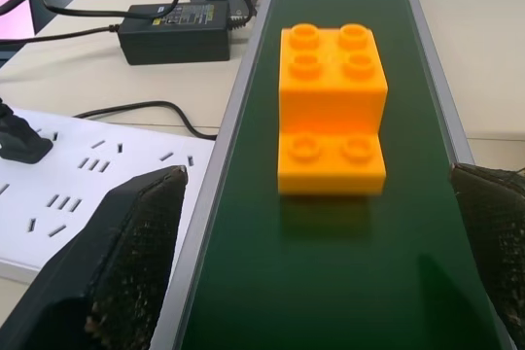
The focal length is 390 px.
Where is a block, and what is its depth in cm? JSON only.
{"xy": [329, 107], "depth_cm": 11.8}
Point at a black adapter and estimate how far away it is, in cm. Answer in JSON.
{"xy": [176, 29], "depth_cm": 30.7}
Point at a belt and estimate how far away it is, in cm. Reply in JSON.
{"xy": [347, 277], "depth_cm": 10.6}
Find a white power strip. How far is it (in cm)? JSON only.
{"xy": [64, 191], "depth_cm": 19.5}
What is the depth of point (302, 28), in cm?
13.0
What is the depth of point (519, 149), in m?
0.238
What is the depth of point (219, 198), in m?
0.129
